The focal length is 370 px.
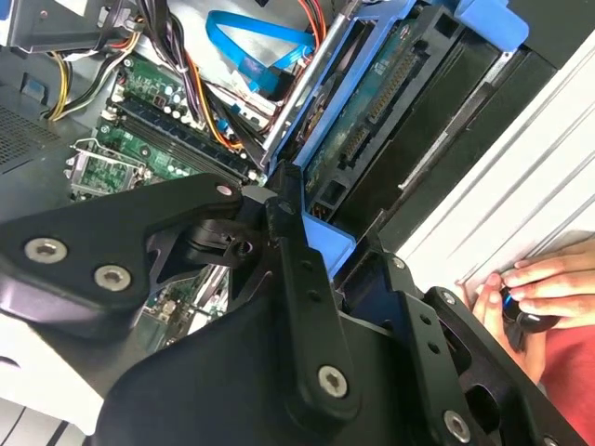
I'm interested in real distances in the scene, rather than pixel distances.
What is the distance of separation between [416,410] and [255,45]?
0.343 metres

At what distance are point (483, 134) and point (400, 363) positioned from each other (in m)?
0.156

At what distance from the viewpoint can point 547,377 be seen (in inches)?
24.83

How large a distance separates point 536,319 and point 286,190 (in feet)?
1.314

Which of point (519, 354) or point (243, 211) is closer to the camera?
point (243, 211)

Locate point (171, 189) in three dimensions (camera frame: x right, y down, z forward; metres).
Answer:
(-0.034, -0.009, 0.100)

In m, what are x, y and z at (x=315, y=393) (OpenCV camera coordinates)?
(0.003, 0.029, 0.061)

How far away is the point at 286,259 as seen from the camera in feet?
0.298

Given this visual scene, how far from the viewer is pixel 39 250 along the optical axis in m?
0.066

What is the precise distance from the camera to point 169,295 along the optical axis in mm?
454

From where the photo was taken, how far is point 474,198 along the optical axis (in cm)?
40.2

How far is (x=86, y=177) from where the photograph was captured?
0.395 metres

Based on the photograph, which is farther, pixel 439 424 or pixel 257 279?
pixel 257 279

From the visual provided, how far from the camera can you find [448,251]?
1.428 feet

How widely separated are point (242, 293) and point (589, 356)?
70.9cm

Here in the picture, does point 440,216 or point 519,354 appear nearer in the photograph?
point 440,216

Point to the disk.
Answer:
(367,125)

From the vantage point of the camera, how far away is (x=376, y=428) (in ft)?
0.221
